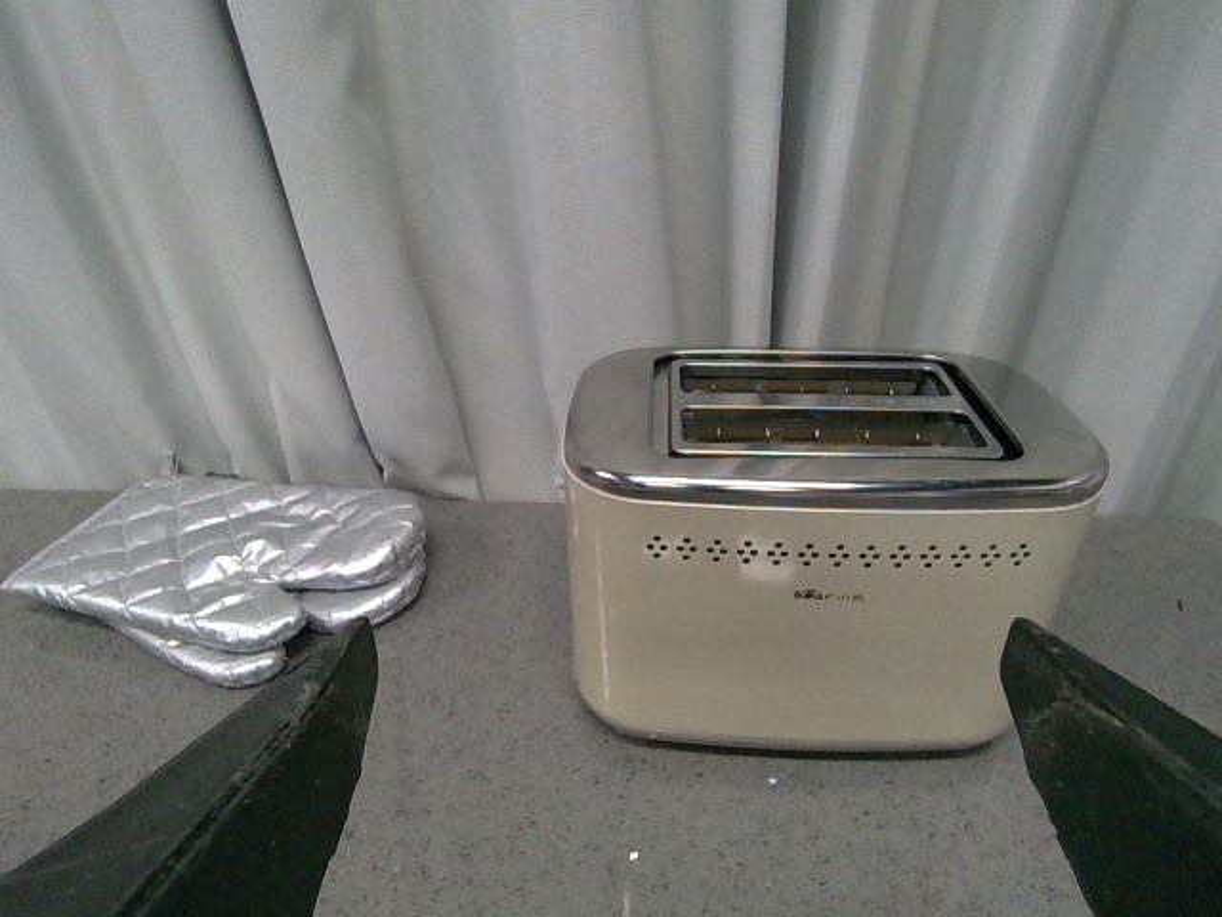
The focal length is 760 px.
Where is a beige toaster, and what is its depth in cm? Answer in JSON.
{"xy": [812, 535], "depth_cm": 32.8}
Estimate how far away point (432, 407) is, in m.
0.595
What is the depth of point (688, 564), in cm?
34.1
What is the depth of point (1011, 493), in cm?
31.8
